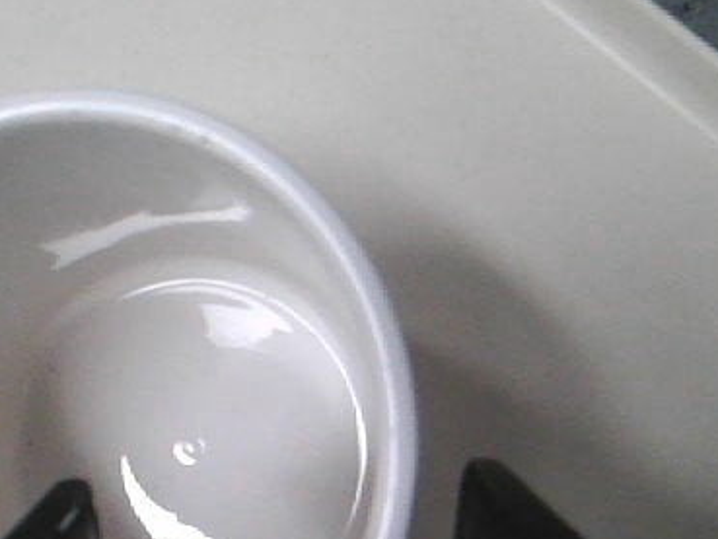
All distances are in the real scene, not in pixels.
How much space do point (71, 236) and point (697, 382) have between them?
127mm

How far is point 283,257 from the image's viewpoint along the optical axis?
0.159 m

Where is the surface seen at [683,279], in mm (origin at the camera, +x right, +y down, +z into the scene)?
(67, 2, 206)

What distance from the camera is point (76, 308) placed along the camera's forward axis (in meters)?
0.199

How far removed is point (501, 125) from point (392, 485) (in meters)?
0.118

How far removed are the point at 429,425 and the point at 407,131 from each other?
65 millimetres

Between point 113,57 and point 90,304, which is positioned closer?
point 90,304

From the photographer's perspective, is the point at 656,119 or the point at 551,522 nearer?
the point at 551,522

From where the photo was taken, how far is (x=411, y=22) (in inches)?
8.69

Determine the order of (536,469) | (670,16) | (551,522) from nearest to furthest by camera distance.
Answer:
(551,522), (536,469), (670,16)

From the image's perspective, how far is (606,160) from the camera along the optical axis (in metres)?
0.211

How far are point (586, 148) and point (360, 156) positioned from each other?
0.048 meters

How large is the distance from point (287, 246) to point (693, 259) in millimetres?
99

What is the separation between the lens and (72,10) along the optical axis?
0.744 feet

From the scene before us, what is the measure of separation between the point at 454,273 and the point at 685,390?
52mm

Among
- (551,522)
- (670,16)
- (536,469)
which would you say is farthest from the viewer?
(670,16)

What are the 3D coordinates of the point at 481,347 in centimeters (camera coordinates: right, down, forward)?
(2.6, 1.6, 20.5)

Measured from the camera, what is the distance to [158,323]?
0.207 m

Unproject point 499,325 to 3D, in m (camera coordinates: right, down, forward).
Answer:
(0.029, 0.012, 0.206)

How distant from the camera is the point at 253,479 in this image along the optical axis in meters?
0.201

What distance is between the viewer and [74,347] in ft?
0.675

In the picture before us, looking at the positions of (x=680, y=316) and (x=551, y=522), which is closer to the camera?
(x=551, y=522)

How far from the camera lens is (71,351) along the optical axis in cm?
20.6
